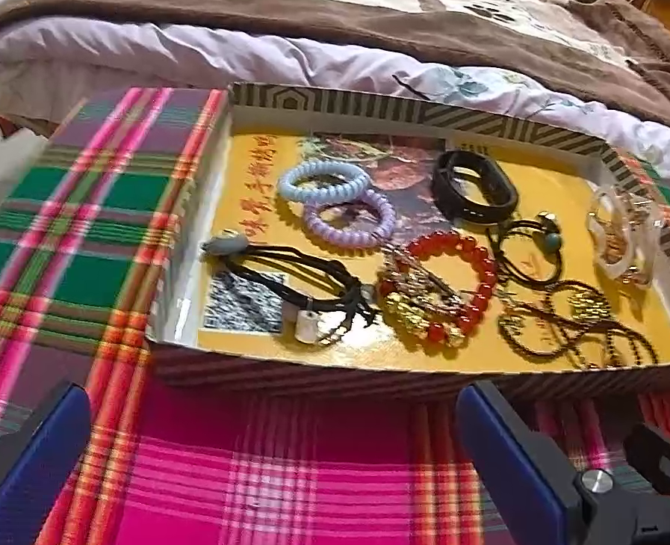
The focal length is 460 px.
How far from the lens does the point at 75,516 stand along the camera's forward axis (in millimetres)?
136

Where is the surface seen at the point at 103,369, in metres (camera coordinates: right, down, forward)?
(-0.102, 0.045, 0.183)

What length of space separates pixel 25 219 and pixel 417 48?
0.618 metres

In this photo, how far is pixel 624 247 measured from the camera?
0.844 feet

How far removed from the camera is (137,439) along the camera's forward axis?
165 millimetres

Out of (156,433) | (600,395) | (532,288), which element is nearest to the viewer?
(156,433)

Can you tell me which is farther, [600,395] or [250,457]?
[600,395]

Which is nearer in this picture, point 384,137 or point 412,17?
point 384,137

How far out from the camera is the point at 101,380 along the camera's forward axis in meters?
0.179

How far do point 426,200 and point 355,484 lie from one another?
7.31 inches

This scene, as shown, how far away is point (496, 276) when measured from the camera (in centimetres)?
25.1

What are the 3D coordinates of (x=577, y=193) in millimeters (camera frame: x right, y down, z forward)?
(203, -62, 339)

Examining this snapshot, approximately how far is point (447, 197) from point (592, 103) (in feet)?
1.791

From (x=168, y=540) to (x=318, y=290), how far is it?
5.38 inches

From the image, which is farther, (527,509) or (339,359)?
(339,359)

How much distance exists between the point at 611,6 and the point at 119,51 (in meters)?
1.688

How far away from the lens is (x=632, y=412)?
8.09 inches

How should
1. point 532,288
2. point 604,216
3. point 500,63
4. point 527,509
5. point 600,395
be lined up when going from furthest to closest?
point 500,63, point 604,216, point 532,288, point 600,395, point 527,509

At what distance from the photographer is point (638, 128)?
65.2 cm

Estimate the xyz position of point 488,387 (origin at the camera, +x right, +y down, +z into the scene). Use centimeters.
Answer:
(3.9, 2.9, 10.8)

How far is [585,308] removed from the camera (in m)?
0.247

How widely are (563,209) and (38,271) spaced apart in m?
0.353

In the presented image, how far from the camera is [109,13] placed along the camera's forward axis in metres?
0.560
